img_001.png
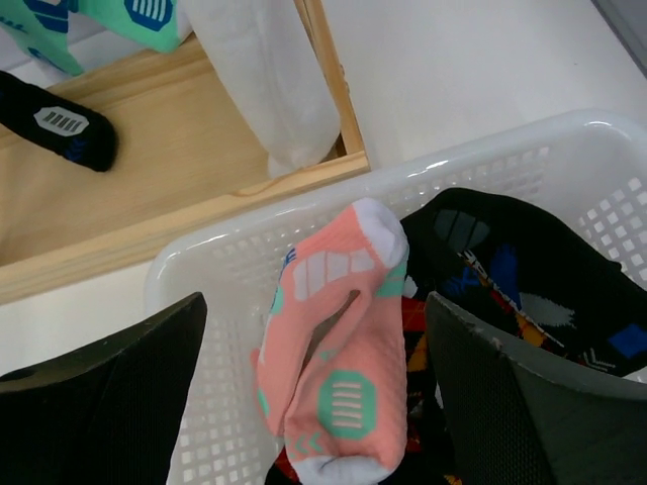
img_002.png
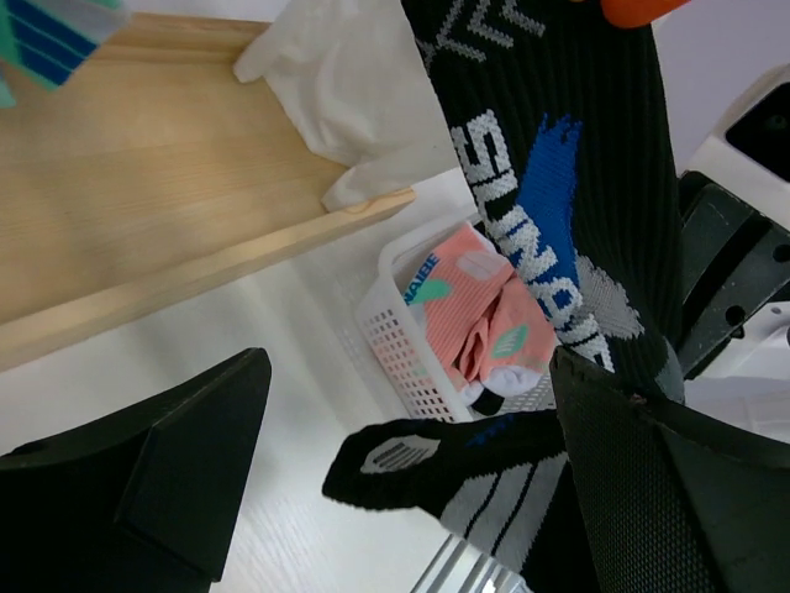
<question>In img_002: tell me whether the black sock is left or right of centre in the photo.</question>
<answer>right</answer>
